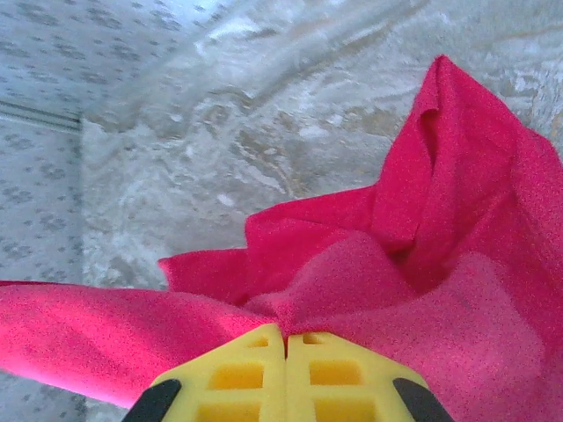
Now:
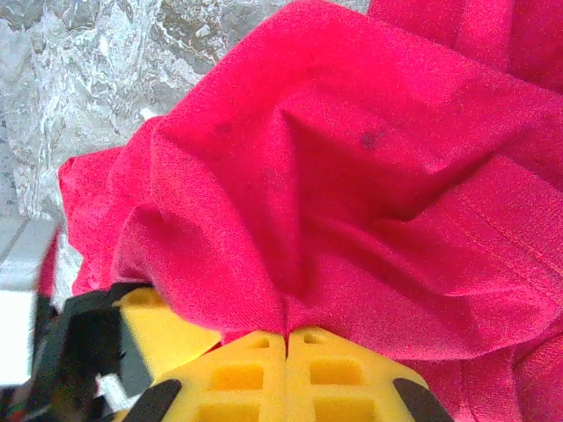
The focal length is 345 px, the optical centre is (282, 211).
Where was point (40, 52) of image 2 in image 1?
[130, 149]
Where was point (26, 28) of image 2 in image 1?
[119, 132]
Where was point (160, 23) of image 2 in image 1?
[238, 142]
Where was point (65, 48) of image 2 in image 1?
[154, 149]
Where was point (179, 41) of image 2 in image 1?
[252, 155]
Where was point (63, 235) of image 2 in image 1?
[131, 286]
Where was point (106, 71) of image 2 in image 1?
[189, 167]
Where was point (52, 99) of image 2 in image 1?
[135, 183]
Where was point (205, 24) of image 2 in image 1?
[272, 147]
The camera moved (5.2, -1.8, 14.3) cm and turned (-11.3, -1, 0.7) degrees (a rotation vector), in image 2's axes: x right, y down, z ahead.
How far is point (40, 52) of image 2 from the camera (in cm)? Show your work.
Match in image 1: (130, 149)
Lens distortion: small
Without the rotation = (130, 149) rotated by (11.3, 1, -0.7) degrees = (128, 78)
Disparity in x = 128 - 40 = 88 px
Pixels from centre = 128 - 282 = -154 px
Depth = (focal length * move right - pixels from centre * move ahead) / disparity = (345 * 5.2 - (-154) * 14.3) / 88 = (1794 - (-2202.2)) / 88 = 3996.2 / 88 = 45.4 cm
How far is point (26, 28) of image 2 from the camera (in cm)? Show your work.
Match in image 1: (119, 132)
Lens distortion: small
Without the rotation = (119, 132) rotated by (11.3, 1, -0.7) degrees = (114, 59)
Disparity in x = 114 - 26 = 88 px
Pixels from centre = 114 - 282 = -168 px
Depth = (focal length * move right - pixels from centre * move ahead) / disparity = (345 * 5.2 - (-168) * 14.3) / 88 = (1794 - (-2402.4)) / 88 = 4196.4 / 88 = 47.7 cm
